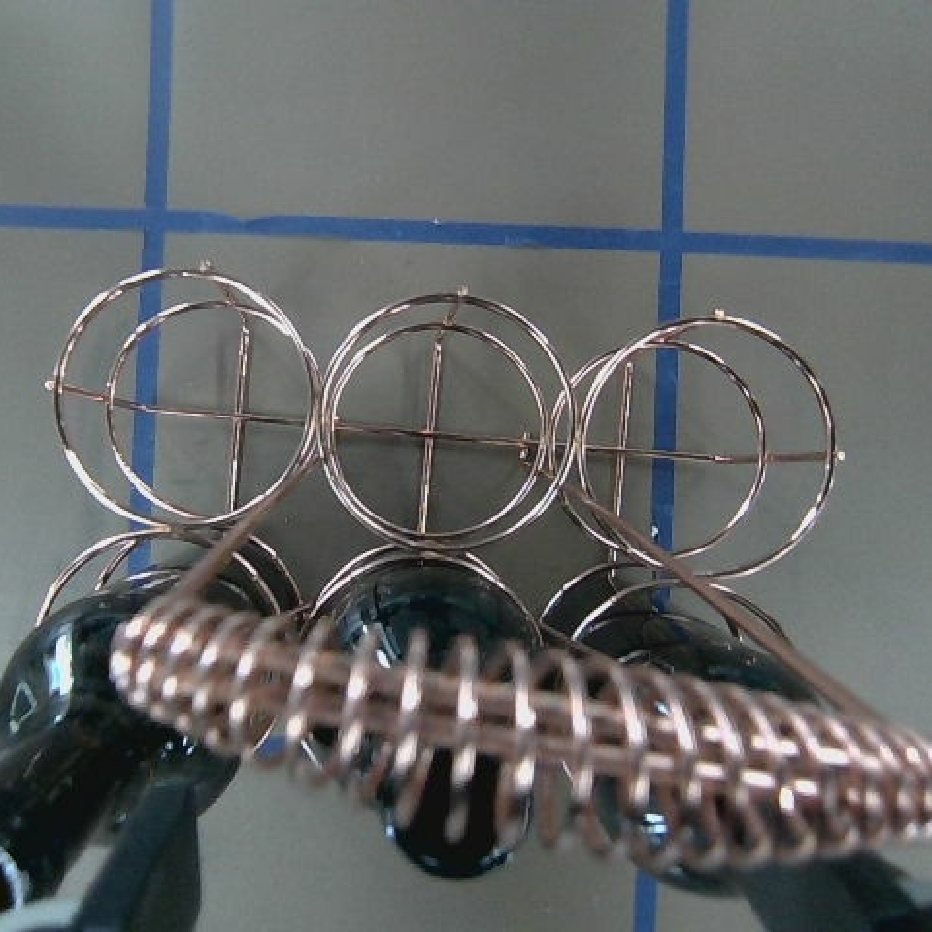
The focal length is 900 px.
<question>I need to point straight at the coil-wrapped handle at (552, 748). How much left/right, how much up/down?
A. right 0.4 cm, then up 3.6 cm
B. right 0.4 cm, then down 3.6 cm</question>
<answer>A.</answer>
